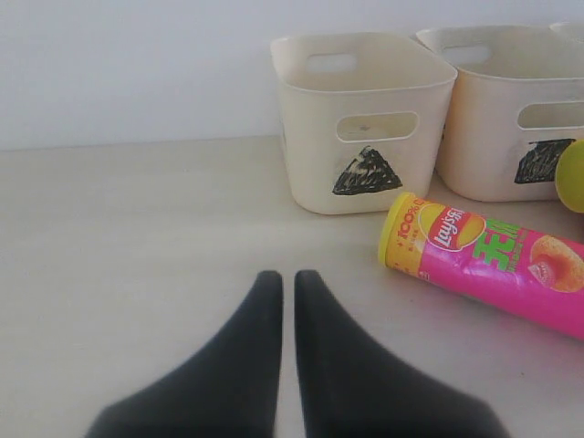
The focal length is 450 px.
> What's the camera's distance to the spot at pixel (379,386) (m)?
0.063 m
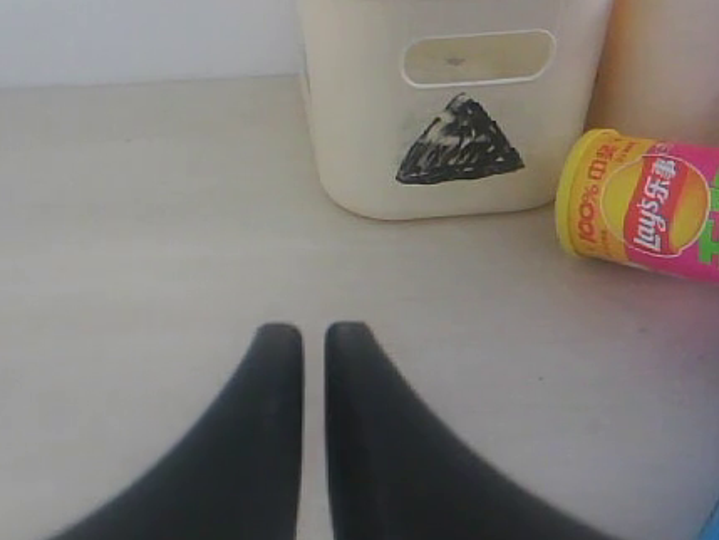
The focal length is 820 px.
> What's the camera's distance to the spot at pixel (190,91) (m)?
0.655 m
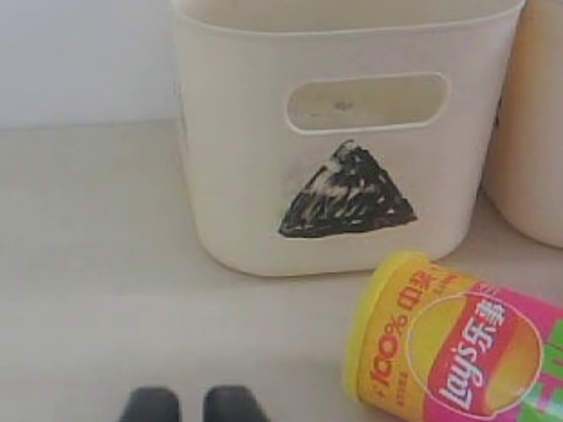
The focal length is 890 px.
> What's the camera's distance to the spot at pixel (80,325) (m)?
0.451 m
